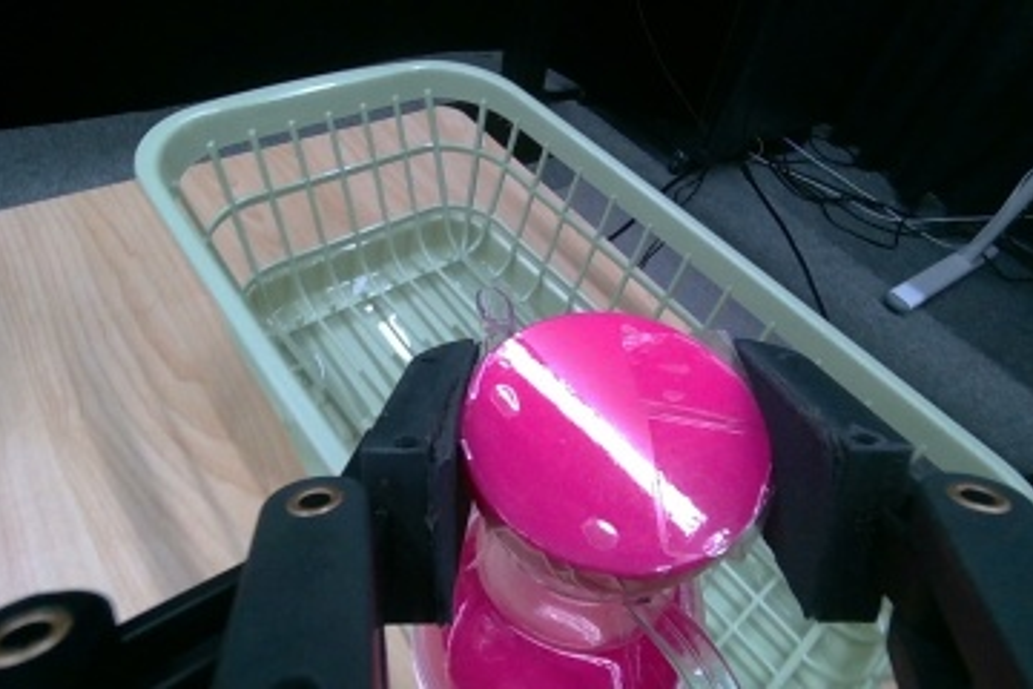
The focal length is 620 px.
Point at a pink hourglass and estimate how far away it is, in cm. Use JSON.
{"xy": [615, 440], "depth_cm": 8.4}
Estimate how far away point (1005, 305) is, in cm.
164.1
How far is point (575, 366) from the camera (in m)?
0.091
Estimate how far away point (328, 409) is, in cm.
37.0
